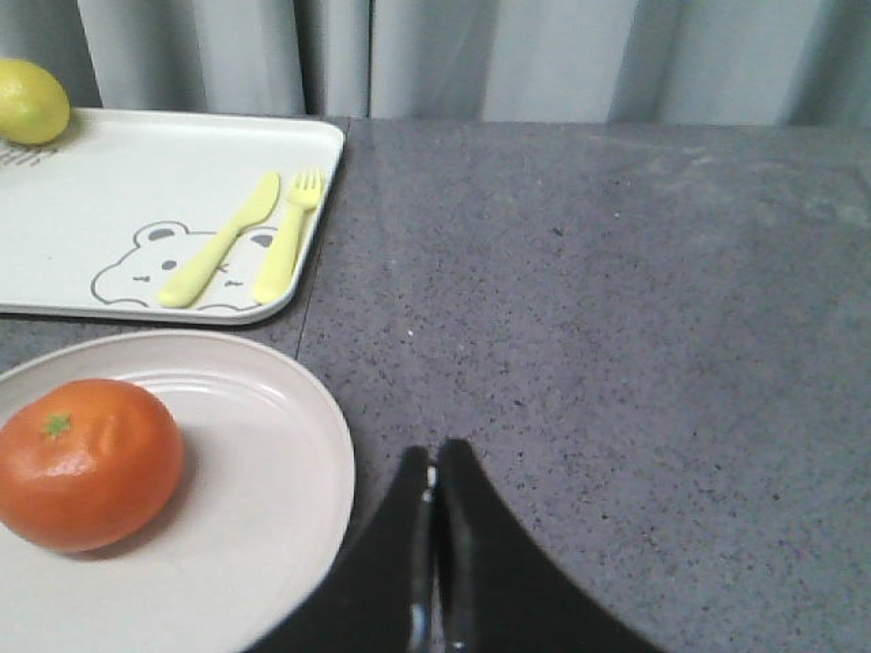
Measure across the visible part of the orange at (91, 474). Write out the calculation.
Physical size: about 6.8 cm
Endpoints: (91, 378), (91, 548)
Size in pixels = 548 - 378 = 170 px
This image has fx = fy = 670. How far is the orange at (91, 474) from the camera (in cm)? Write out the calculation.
Distance from the camera = focal length * physical size / size in pixels = 670 * 6.8 / 170 = 26.8 cm
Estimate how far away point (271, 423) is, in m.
0.335
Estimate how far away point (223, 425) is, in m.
0.337
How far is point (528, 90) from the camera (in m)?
0.647
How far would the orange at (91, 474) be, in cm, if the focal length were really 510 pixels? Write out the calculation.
Distance from the camera = focal length * physical size / size in pixels = 510 * 6.8 / 170 = 20.4 cm
